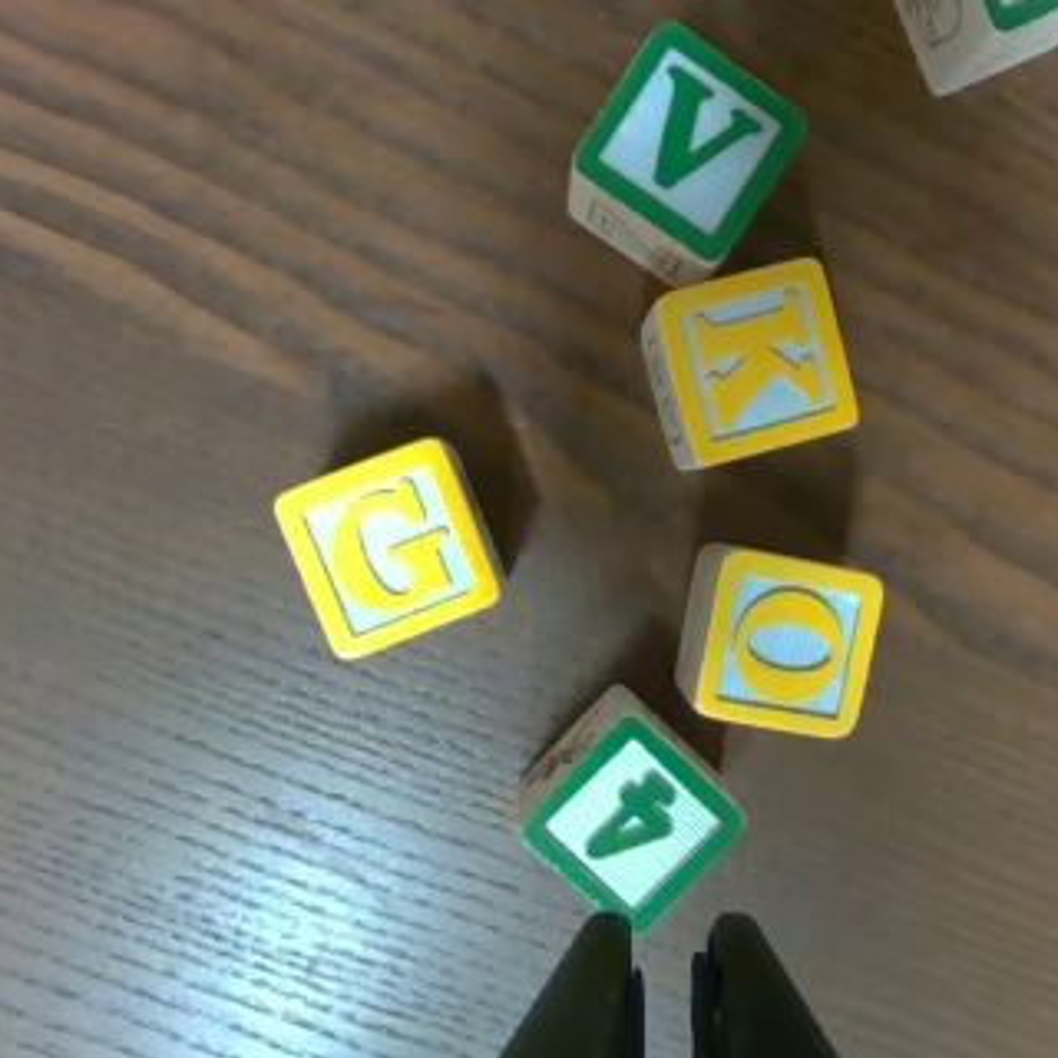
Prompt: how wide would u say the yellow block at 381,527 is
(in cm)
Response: 3.1 centimeters

